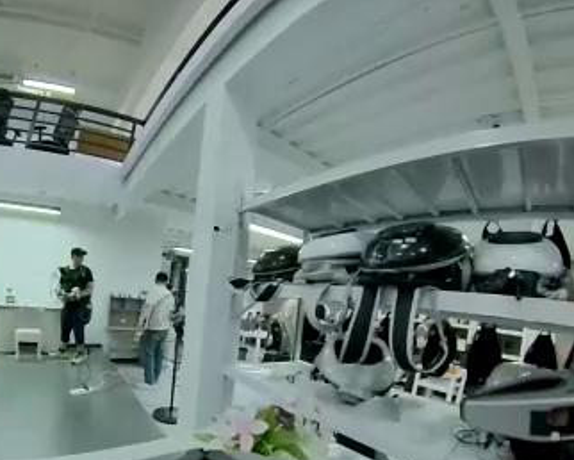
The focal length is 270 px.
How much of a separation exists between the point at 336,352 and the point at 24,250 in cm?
465.4

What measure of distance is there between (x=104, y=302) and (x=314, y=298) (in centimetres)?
428.3

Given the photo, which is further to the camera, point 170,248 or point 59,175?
point 170,248

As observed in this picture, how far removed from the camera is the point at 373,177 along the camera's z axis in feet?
3.307

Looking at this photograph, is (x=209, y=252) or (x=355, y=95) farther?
(x=355, y=95)

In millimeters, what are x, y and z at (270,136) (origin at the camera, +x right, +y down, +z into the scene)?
(-126, -836, 2504)

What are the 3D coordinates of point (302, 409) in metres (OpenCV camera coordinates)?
(0.042, 0.297, 0.401)

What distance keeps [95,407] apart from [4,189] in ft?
11.970

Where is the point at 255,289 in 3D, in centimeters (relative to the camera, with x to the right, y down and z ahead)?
(-12.8, 25.3, 114.9)

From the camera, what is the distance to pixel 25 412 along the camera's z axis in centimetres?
114.0

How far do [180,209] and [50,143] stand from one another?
212.9 cm

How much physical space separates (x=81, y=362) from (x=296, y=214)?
3.637 metres

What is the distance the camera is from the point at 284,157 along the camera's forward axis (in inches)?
101.96

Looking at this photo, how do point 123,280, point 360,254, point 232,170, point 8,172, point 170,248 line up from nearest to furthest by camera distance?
point 360,254 → point 232,170 → point 8,172 → point 123,280 → point 170,248

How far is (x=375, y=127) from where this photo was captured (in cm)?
241.4

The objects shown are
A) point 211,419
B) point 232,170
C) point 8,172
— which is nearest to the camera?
point 211,419

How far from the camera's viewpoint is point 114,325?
375.3 centimetres

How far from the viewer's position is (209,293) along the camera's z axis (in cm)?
127.6

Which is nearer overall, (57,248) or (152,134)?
(152,134)

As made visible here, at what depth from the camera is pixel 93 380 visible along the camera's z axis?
2.237m

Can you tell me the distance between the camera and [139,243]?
14.345 ft

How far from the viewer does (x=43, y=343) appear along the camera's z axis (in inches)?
104.94

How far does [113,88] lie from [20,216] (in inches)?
148.86
